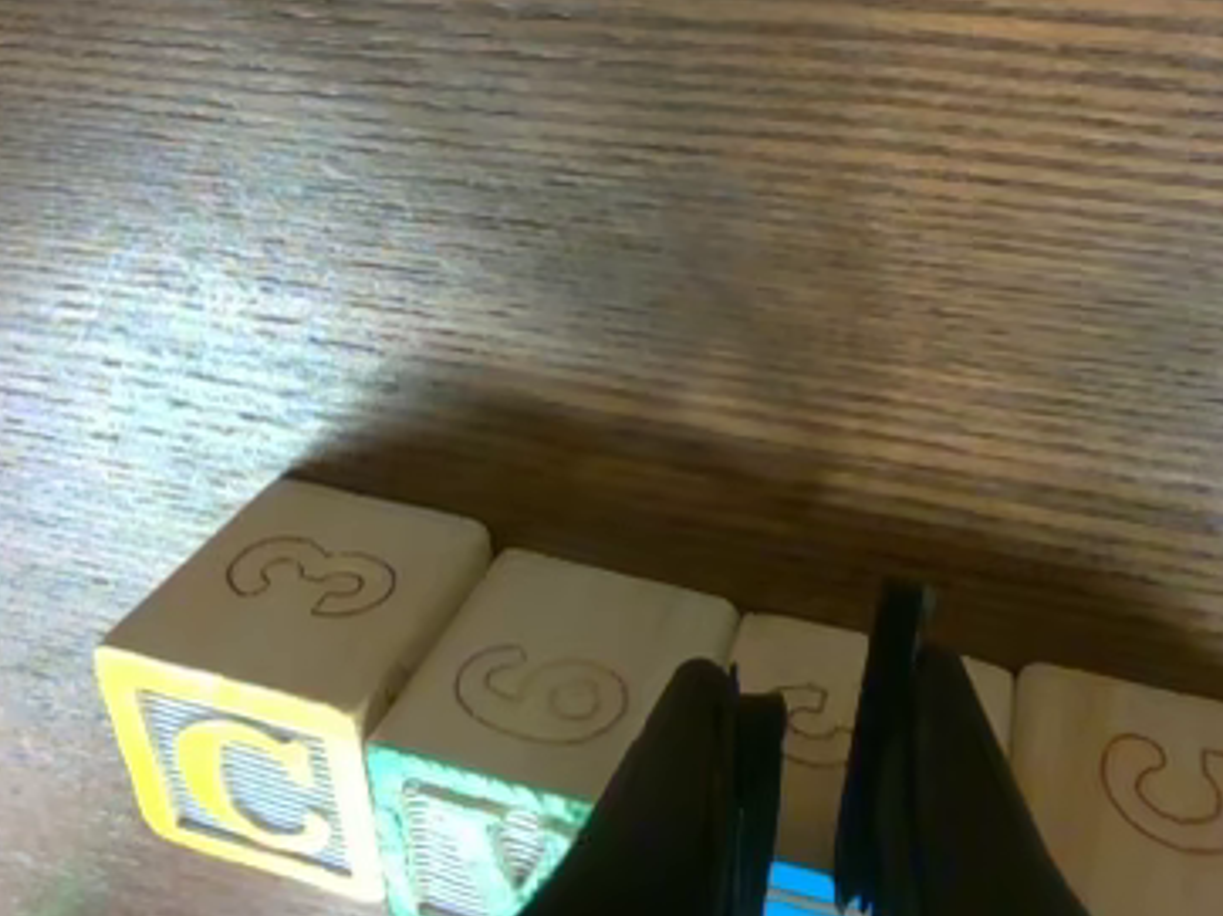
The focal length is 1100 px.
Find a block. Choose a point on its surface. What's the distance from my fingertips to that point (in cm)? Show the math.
Where the fingertips would meet: pixel (741, 720), depth ≈ 9.5 cm
Block: pixel (261, 657), depth ≈ 11.0 cm
Ahead = object depth − fingertip depth = 11.0 − 9.5 = 1.5 cm
Right of the fingertips ≈ -4.9 cm
Down from the fingertips ≈ 0.0 cm
Distance = √(ahead² + right² + down²) = √(1.5² + (-4.9)² + 0.0²) = 5.1 cm
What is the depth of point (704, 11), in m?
0.10
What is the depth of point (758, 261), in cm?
10.5
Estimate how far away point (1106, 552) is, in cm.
11.0
